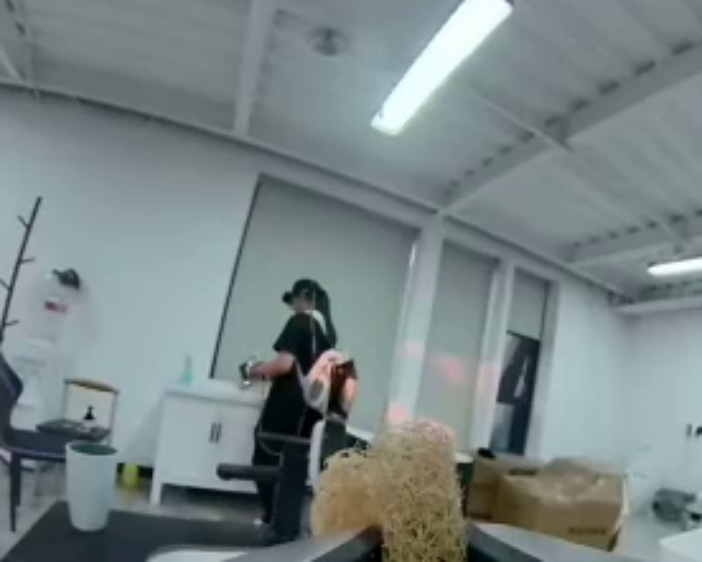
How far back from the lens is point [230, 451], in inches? It's roughly 90.9 in from the lens.
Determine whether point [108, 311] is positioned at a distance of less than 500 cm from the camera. Yes
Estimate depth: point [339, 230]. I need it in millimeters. About 3549 mm.
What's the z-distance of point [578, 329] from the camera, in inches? Its depth is about 161.7 in.
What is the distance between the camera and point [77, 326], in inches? Depth: 100.8 in.
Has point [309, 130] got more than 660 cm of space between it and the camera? No
